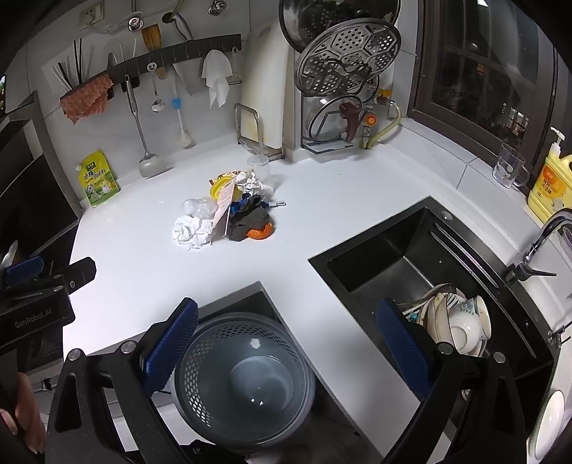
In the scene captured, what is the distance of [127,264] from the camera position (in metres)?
0.398

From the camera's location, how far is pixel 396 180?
59.8 centimetres

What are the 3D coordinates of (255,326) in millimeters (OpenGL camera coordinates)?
(-61, -187, -409)

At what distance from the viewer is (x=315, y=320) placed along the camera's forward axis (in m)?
0.321

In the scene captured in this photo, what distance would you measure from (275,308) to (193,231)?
0.242m

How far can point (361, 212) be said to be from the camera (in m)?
0.494

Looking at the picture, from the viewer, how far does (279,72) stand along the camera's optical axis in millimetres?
442

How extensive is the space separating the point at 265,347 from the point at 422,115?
902 mm

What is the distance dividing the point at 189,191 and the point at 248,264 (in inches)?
12.56

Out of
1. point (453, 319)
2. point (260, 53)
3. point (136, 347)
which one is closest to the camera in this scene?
point (136, 347)

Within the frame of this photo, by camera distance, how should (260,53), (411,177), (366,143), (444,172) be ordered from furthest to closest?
(366,143) > (411,177) > (444,172) > (260,53)

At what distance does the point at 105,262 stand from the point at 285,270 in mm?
437

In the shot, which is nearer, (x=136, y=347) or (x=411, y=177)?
(x=136, y=347)

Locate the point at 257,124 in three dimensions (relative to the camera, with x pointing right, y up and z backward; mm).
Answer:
(-79, 299, -562)

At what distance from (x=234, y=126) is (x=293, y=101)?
300mm

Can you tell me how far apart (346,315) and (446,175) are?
20.91 inches

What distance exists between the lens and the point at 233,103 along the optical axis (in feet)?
2.233

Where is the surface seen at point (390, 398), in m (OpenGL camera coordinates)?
(0.149, -0.235, -0.222)

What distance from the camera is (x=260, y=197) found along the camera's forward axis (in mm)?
453

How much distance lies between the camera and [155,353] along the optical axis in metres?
0.061

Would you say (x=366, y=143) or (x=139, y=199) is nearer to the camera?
(x=139, y=199)

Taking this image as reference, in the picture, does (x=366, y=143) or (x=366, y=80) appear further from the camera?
(x=366, y=143)

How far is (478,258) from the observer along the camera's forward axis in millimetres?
396
